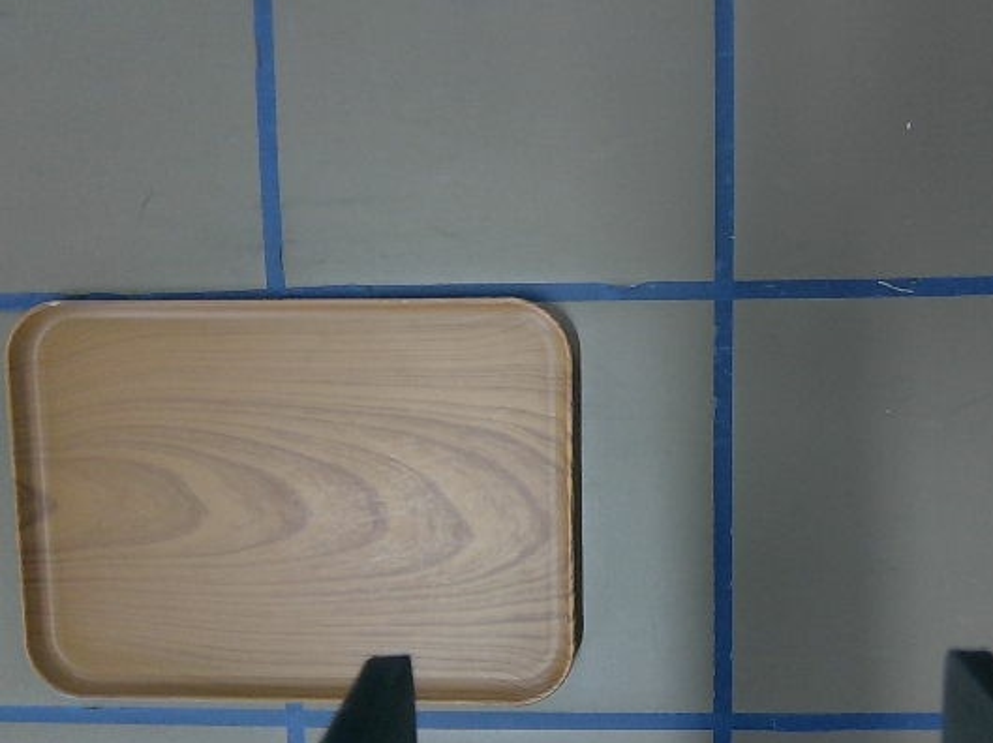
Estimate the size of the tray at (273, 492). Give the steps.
True size ≈ 31.3 cm
Edge pixels: (17, 501), (573, 501)
Size in the image = 573 − 17 = 556 px
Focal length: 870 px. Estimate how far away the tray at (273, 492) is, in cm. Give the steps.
Distance = focal length × true size ÷ size in the image = 870 × 31.3 ÷ 556 = 49.0 cm
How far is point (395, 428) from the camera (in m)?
0.480
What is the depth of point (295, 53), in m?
0.465
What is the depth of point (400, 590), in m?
0.487
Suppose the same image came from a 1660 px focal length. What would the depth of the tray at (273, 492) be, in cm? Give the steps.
Distance = focal length × true size ÷ size in the image = 1660 × 31.3 ÷ 556 = 93.4 cm
